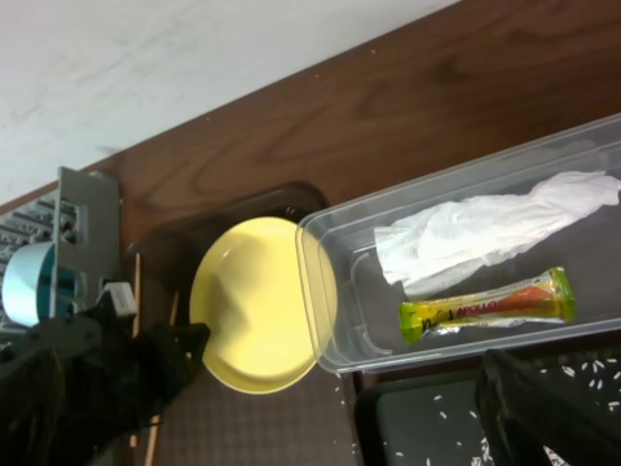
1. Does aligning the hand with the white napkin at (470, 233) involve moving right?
yes
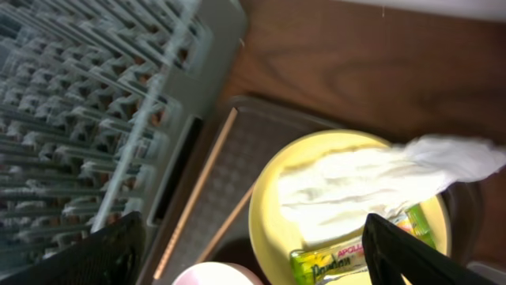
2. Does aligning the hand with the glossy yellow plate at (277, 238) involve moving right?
yes
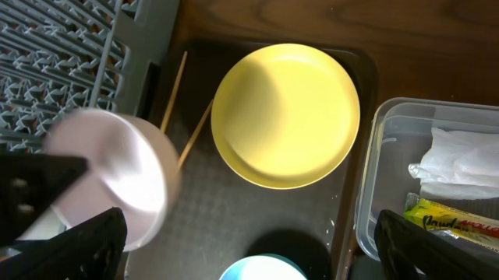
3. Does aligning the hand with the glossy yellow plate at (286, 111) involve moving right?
yes
